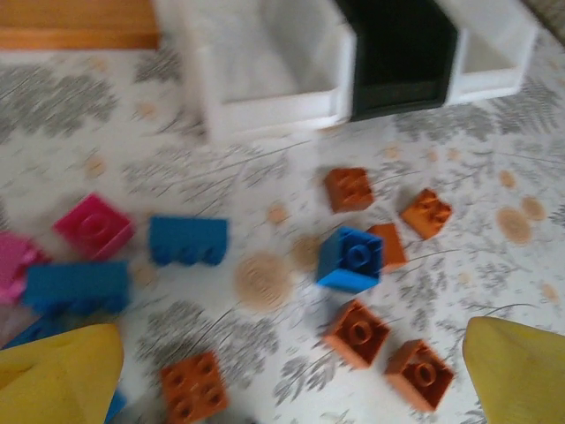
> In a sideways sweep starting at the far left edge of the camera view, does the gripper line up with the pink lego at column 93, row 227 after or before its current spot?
before
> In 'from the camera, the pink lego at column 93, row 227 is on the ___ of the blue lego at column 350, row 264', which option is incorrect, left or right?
right
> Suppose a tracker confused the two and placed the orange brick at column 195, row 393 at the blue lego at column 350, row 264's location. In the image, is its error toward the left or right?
right
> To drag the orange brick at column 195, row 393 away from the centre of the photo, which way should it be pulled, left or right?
left
